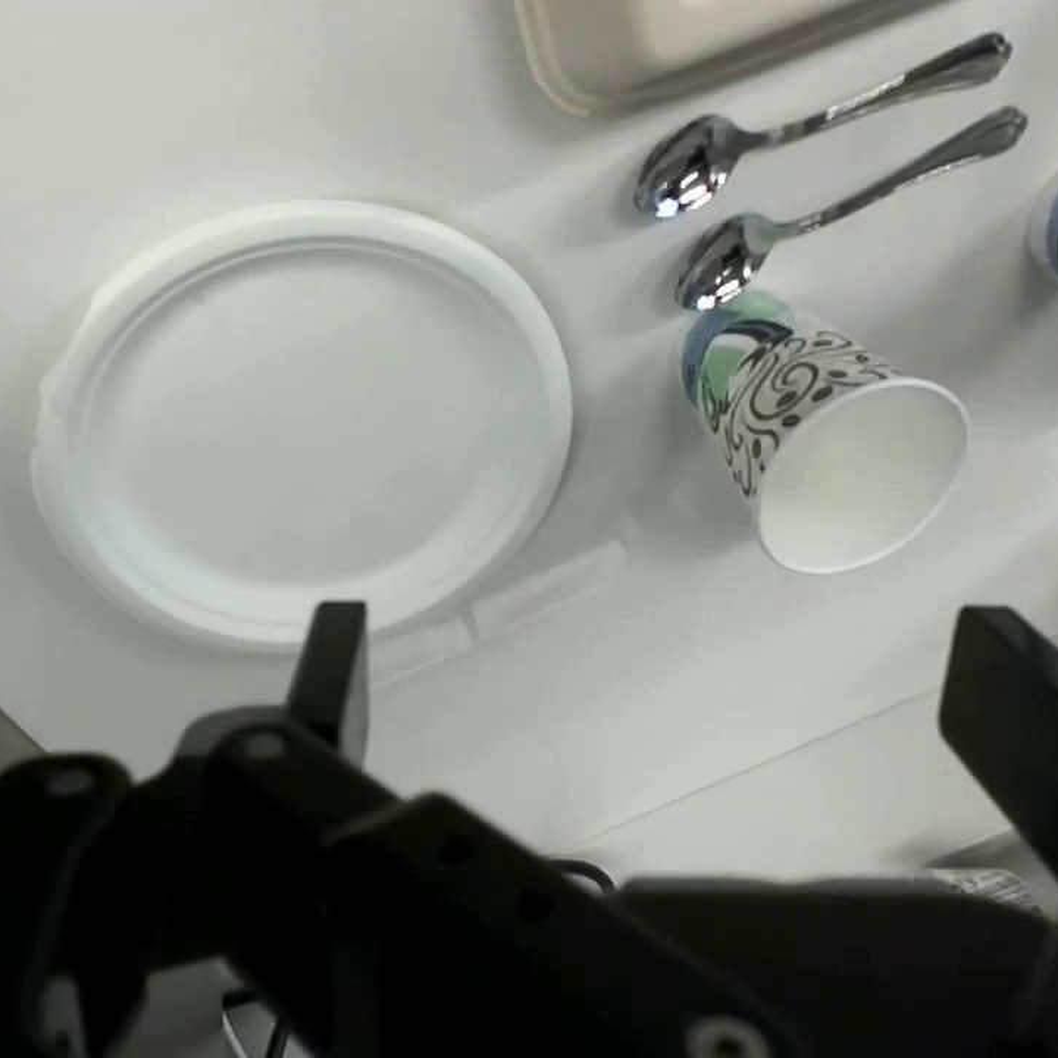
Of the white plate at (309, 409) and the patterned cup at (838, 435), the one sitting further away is the white plate.
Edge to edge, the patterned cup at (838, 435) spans 8.0 cm.
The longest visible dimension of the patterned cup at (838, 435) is 11.7 cm.
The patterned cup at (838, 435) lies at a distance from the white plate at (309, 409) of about 21.3 cm.
